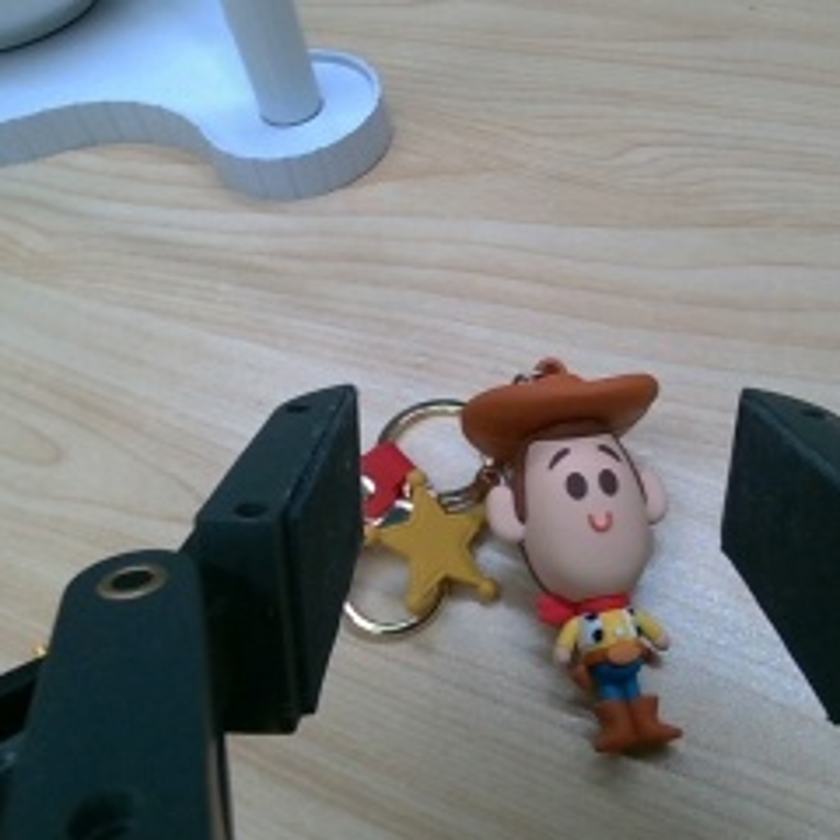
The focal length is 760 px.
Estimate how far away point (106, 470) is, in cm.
18.2
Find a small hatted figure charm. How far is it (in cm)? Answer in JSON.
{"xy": [579, 502], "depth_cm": 14.2}
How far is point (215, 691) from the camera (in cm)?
6.0
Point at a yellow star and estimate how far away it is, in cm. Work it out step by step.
Location: (435, 537)
Opposite edges: (413, 471), (440, 597)
Size in pixels = √((440 - 413)² + (597 - 471)²) = 129 px
Physical size ≈ 2.7 cm
Distance = focal length × physical size / size in pixels = 760 × 2.7 / 129 = 15.9 cm
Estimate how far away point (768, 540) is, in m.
0.094
